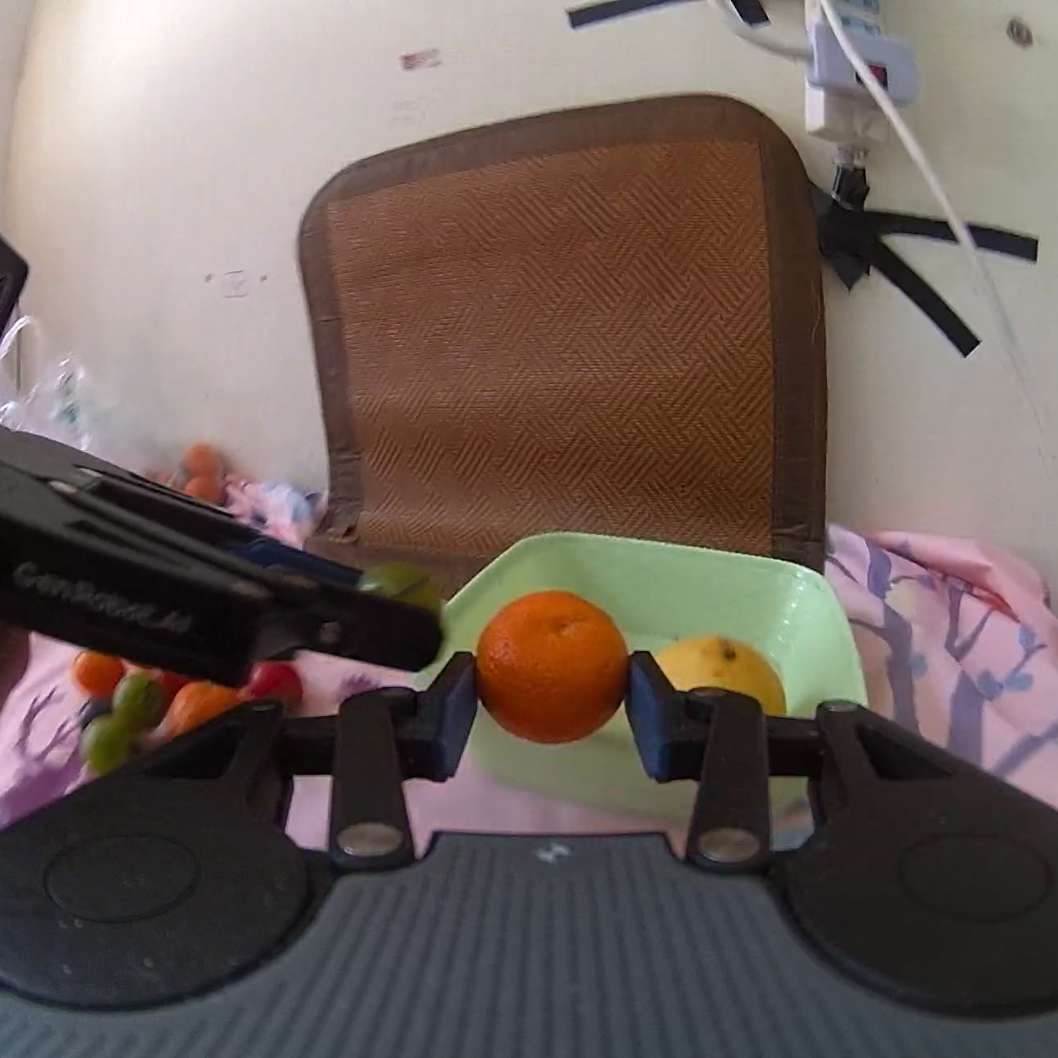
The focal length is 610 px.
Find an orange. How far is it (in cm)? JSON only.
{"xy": [551, 655], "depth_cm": 13.0}
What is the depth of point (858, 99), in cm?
25.7
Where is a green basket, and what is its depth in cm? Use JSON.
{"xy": [664, 592], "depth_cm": 33.6}
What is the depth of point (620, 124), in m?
0.333
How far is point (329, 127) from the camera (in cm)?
40.3
